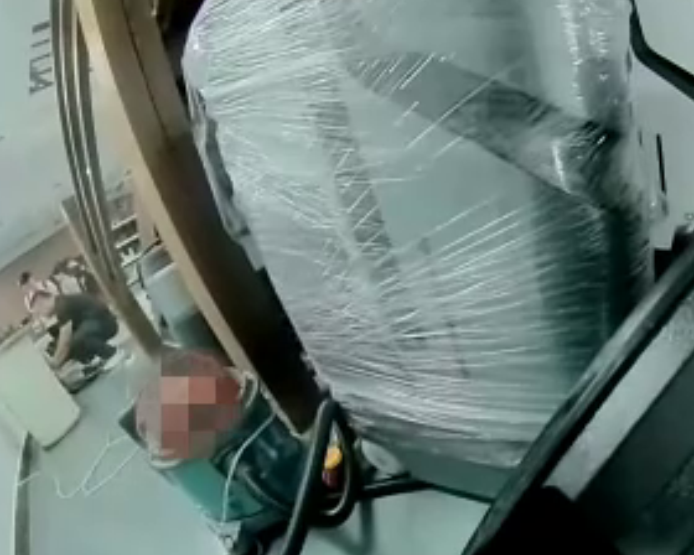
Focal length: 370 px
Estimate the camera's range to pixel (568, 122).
It's 37.6 centimeters away.

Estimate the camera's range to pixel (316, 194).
It's 57.9 centimeters away.

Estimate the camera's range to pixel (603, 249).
It's 38.8 centimeters away.

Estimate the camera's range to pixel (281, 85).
It's 53.7 centimeters away.

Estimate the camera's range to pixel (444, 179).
It's 44.4 centimeters away.

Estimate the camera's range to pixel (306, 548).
It's 79.4 centimeters away.

